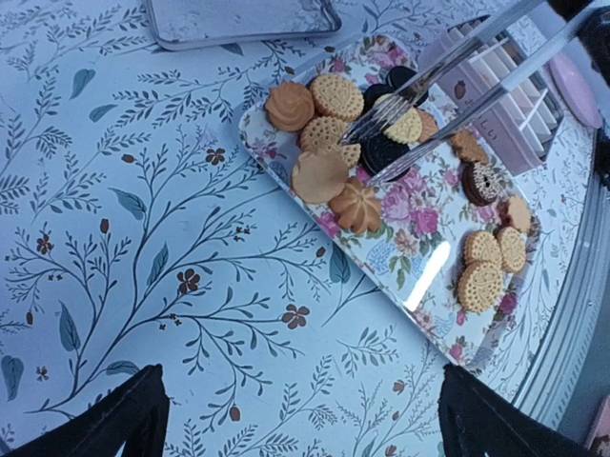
What's the depth of the point at (444,167) in this frame? Give it in cm. Leave out the unit. Answer: 29.0
Let me know the depth of the point at (138,159). Give it in cm. Leave out the unit. Answer: 20.6
Looking at this photo, is the point at (361,228) farther from the camera than the point at (351,23)? Reply YES or NO. Answer: NO.
Along the viewing direction, how far away is the point at (305,43)? Give it in cm. Leave out the unit. Answer: 27.9
